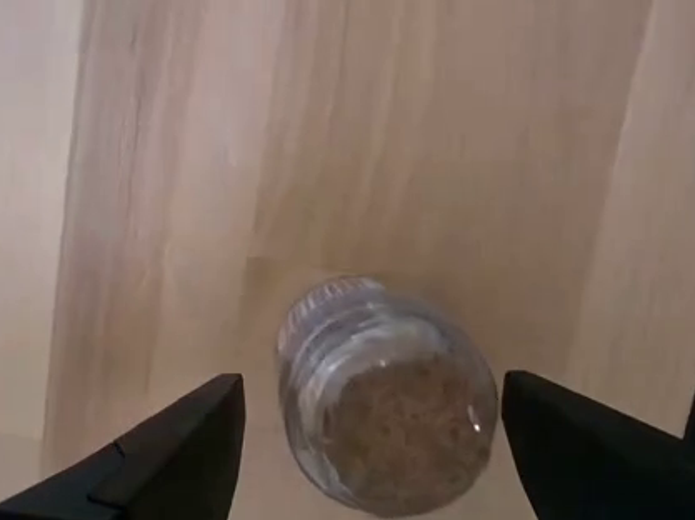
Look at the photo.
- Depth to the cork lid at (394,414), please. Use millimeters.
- 89 mm
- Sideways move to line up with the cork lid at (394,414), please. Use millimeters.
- Right 3 mm
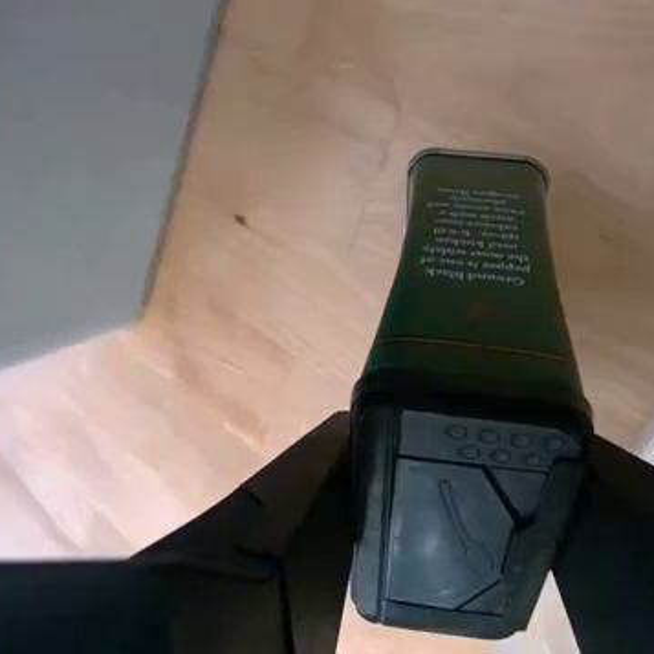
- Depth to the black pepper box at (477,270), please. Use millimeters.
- 91 mm
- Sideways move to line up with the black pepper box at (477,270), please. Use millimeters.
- Right 2 mm
